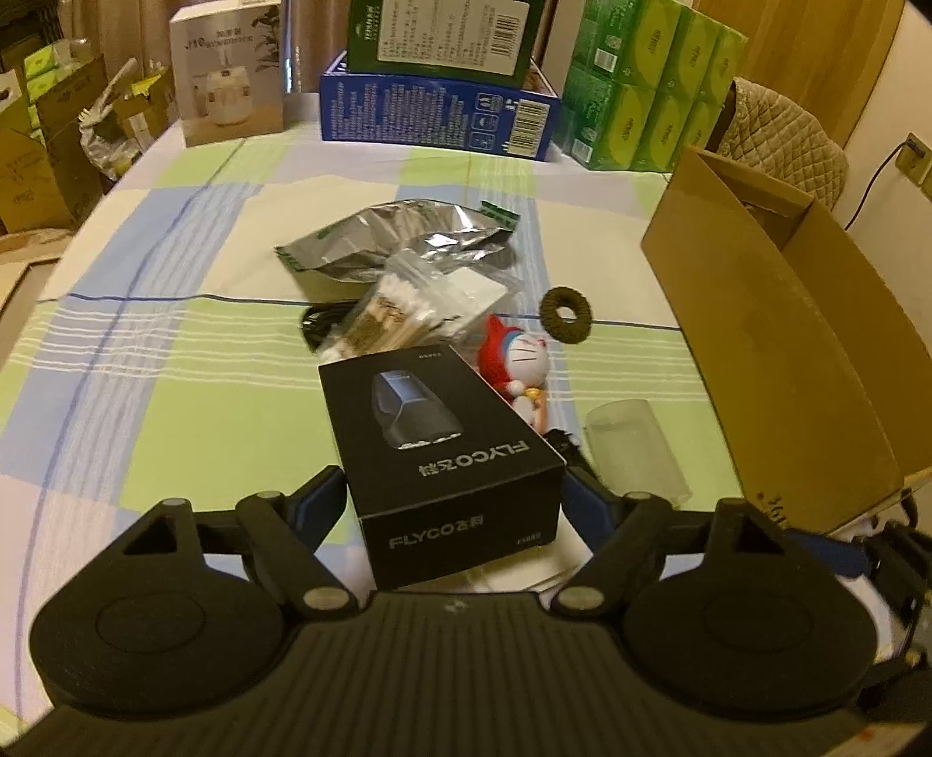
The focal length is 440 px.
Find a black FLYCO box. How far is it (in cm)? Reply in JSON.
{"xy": [454, 484], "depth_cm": 13.3}
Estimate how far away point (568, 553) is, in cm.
20.7
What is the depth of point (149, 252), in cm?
31.8
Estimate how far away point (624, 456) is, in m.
0.27
